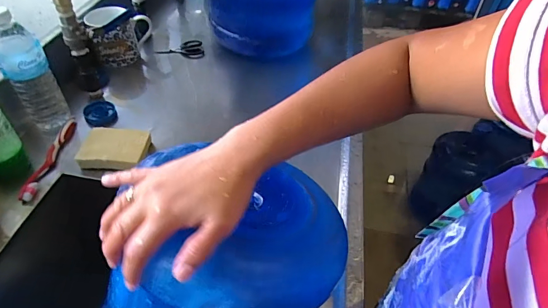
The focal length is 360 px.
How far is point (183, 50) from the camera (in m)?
0.850
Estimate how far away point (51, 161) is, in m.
0.591
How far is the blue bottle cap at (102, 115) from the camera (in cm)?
68.9
